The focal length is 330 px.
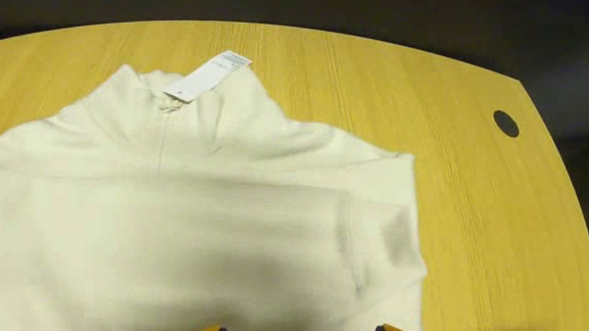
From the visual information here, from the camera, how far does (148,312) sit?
22.4cm

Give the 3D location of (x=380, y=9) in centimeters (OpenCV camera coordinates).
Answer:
(10.9, -23.9, 38.1)

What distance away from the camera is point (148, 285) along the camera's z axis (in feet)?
0.776

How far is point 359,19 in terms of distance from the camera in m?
0.408

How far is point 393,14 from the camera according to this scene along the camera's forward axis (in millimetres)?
380

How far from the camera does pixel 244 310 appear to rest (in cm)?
23.7

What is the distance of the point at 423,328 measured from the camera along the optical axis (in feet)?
0.856

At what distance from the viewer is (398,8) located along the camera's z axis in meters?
0.368

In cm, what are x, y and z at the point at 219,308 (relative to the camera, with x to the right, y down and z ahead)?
(-6.2, 12.8, 23.4)

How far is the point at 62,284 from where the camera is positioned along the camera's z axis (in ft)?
0.711

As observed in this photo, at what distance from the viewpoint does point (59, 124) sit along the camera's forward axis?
0.953ft
